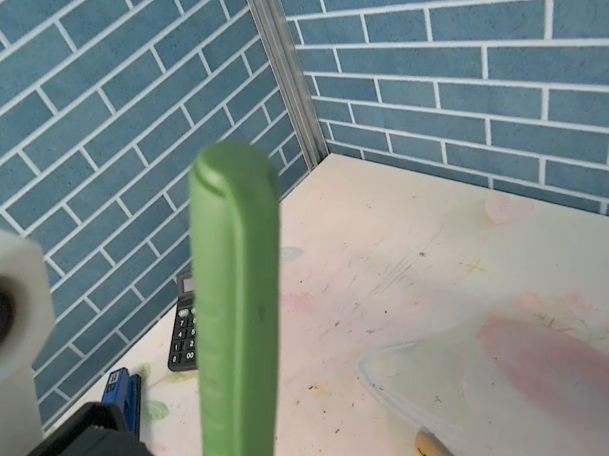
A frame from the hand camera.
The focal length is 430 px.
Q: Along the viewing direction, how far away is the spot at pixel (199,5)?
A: 616mm
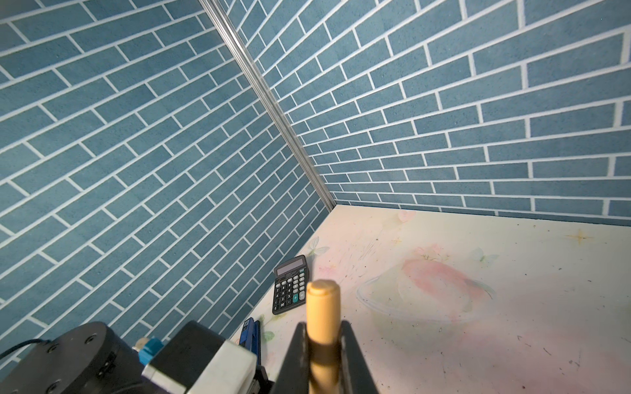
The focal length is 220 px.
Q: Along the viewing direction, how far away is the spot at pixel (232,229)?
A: 700mm
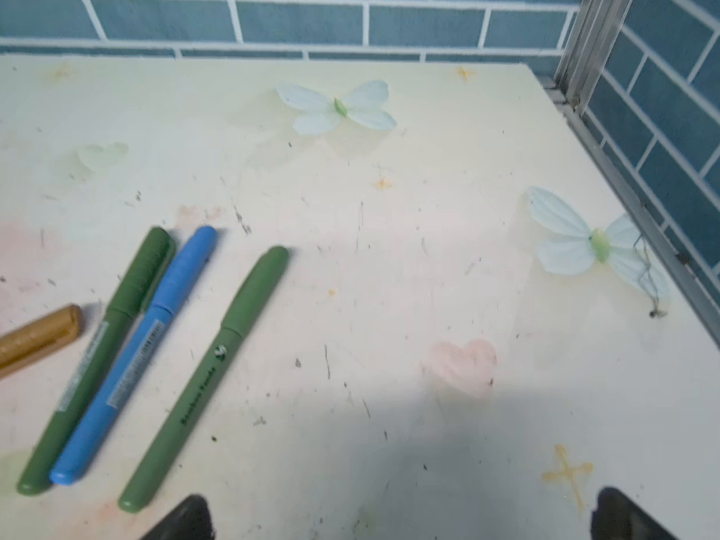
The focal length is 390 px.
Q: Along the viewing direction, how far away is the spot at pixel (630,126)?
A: 378mm
